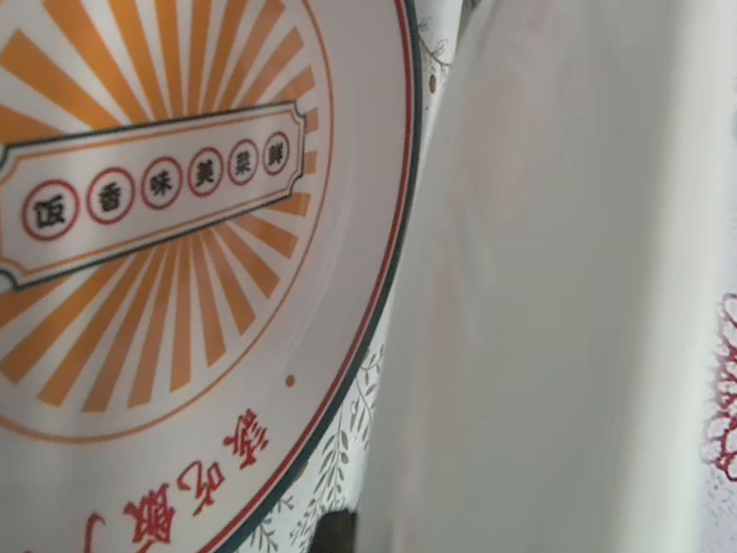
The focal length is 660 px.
the spot at pixel (445, 543) range from camera (centimetres): 8.0
measured depth of the round sunburst-printed plate at pixel (9, 194) (centimetres): 11.8
the spot at pixel (257, 119) depth (centimetres): 16.5
